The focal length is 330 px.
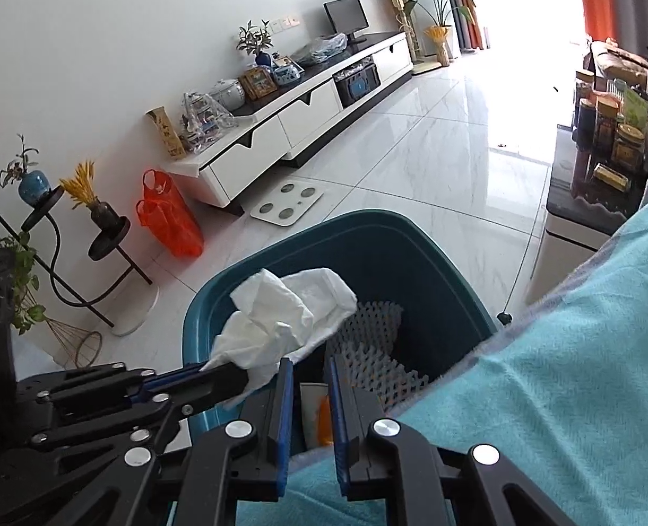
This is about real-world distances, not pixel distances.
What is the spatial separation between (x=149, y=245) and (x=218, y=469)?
1703 mm

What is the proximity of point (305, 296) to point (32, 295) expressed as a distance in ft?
5.191

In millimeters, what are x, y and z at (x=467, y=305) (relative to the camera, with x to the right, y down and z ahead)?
(96, 27, 203)

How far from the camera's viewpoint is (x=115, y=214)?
1.164m

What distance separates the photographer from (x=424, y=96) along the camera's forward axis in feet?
6.490

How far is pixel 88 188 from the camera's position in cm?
104.9

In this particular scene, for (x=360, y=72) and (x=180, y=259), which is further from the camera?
(x=360, y=72)

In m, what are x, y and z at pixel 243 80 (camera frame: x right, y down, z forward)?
(-0.412, -0.989, 1.518)

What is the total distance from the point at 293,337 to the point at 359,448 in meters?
0.089

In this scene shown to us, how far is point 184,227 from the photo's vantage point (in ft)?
4.528

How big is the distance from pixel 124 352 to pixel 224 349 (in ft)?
4.352

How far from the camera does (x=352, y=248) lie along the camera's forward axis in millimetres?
271

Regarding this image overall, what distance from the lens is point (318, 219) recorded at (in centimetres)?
134.8

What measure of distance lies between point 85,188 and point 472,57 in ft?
10.658

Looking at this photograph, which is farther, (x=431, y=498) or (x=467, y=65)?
(x=467, y=65)

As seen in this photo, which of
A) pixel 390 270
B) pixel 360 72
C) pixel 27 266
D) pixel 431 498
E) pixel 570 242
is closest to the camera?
pixel 431 498

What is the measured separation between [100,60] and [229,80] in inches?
27.27

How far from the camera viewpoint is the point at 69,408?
103 millimetres

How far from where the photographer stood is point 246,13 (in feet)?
4.776

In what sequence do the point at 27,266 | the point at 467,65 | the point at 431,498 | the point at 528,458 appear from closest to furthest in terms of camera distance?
the point at 431,498
the point at 528,458
the point at 27,266
the point at 467,65

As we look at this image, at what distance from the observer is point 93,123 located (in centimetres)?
111.2

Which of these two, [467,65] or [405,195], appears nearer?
[405,195]

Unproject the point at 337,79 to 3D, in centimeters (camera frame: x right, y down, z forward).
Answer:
(9.2, -107.4, 168.9)
